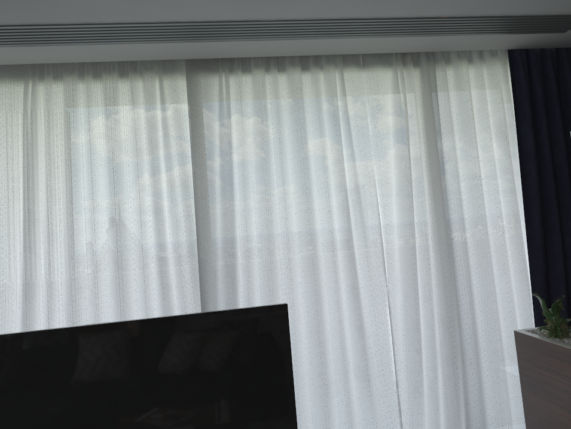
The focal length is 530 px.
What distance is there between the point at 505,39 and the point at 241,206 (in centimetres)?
188

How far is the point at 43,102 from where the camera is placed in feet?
9.88

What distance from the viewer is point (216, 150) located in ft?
10.3

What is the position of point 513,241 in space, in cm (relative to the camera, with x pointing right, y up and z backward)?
(145, -17, -336)

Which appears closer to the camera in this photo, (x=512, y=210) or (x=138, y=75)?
(x=138, y=75)

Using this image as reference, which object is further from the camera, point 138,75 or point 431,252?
point 431,252

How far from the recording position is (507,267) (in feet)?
10.9

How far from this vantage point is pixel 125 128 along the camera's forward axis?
309cm

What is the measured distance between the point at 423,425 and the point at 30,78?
3.04 m

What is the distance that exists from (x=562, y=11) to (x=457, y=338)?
6.39ft

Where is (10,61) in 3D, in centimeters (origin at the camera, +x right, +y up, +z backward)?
(-149, 83, -282)

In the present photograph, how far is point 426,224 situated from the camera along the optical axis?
327 centimetres

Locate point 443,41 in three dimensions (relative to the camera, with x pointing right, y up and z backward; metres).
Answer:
(0.94, 1.02, -3.05)

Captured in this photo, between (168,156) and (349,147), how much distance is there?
108 cm

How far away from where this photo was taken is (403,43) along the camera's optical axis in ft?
9.94

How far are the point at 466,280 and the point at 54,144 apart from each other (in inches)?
102

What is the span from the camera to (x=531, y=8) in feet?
8.62

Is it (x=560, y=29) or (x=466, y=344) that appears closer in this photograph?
(x=560, y=29)

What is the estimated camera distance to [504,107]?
11.2 ft

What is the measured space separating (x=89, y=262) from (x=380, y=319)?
5.65 ft

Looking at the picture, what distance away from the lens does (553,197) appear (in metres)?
3.33
